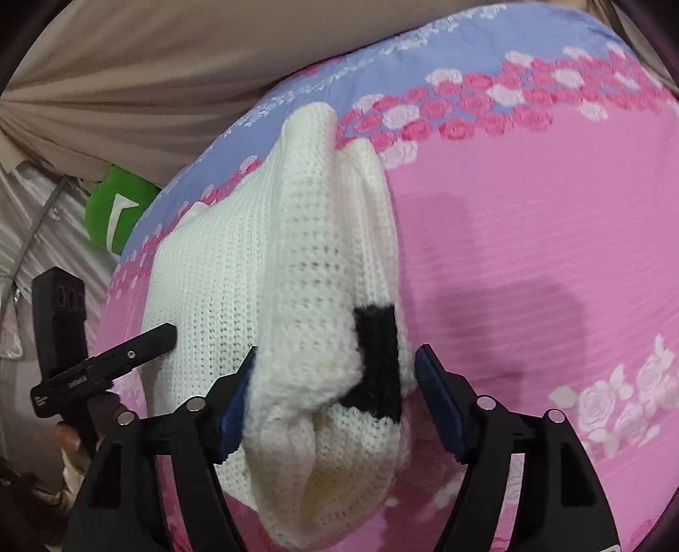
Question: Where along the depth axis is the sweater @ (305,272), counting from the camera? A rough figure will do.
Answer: 10cm

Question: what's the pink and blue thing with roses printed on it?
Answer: a floral bed sheet

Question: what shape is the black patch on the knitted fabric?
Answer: it's roughly a rectangle.

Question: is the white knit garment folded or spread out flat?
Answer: loosely folded

